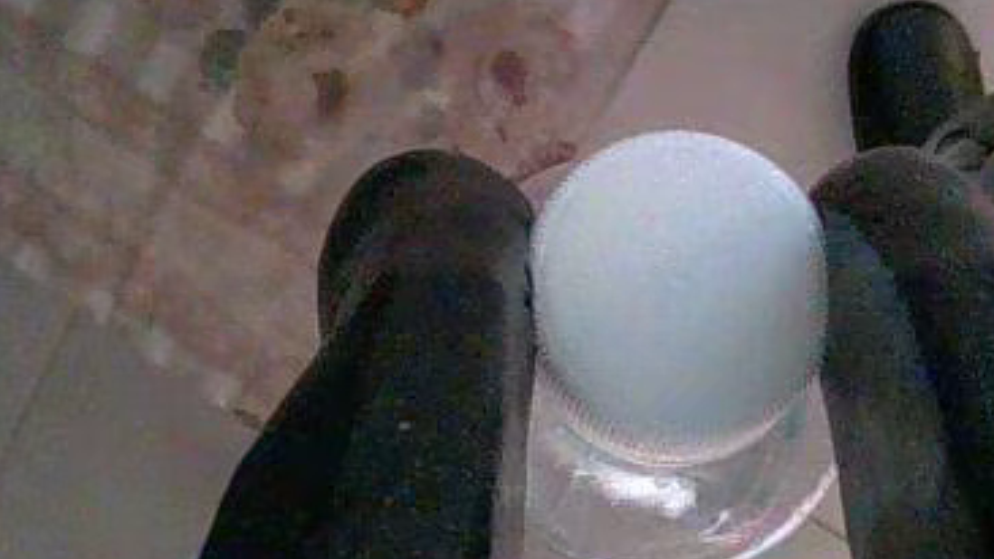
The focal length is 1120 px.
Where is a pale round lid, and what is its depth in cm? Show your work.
Pixel: (677, 261)
Opposite edges: (678, 131), (678, 443)
Span in the image = 443 - 131 = 312 px
Actual span ~ 2.7 cm
Depth = focal length * actual span / span in the image = 1120 * 2.7 / 312 = 9.7 cm
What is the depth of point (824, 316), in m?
0.095
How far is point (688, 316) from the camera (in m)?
0.094
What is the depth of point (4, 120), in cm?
70.9
